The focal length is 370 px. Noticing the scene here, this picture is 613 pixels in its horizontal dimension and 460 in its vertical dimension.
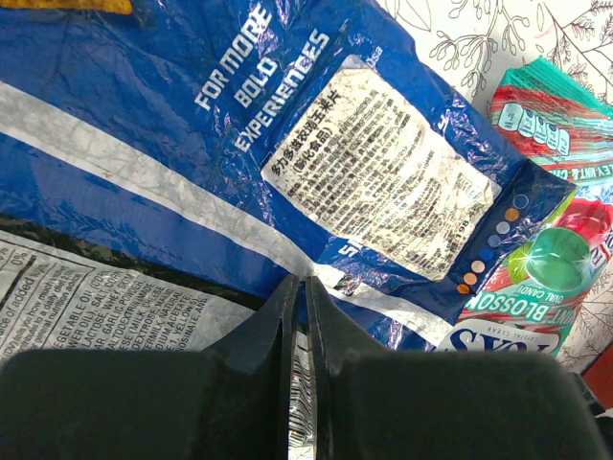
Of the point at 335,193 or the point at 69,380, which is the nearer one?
the point at 69,380

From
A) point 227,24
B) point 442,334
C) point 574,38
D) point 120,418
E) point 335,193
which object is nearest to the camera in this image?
point 120,418

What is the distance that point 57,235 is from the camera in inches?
4.55

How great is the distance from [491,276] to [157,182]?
0.463 ft

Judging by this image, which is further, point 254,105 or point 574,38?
point 574,38

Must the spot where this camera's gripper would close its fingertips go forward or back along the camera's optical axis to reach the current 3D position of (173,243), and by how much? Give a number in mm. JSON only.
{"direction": "back", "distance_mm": 24}

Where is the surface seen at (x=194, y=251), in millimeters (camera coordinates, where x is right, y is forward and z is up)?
(-39, 128, -6)

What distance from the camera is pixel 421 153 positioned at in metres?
0.131

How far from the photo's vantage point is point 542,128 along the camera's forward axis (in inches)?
6.42

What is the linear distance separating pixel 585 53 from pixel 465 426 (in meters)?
0.229

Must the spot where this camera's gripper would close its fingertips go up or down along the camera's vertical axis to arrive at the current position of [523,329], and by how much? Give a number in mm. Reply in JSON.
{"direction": "down", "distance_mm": 32}

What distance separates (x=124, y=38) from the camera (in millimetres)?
106

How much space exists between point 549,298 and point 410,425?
0.662ft

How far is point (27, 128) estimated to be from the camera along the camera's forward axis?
10.4cm

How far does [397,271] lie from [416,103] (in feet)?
0.222

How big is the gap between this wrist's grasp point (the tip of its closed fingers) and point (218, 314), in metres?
0.034

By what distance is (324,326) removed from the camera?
0.301 ft

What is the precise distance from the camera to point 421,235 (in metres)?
0.148

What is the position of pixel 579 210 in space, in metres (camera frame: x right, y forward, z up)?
(0.132, 0.179, 0.012)

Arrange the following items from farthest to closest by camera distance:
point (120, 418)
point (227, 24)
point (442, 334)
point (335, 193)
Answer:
point (442, 334), point (335, 193), point (227, 24), point (120, 418)

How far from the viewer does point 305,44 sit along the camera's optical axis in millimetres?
111

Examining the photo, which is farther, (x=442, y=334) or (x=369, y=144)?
(x=442, y=334)

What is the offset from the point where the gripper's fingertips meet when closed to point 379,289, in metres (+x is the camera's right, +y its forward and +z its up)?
(0.034, 0.010, -0.005)

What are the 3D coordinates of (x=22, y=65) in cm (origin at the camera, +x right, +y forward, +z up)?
(-7.8, 10.0, 4.6)

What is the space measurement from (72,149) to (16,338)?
0.057 metres

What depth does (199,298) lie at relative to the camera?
0.132 m

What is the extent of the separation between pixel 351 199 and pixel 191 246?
58 millimetres
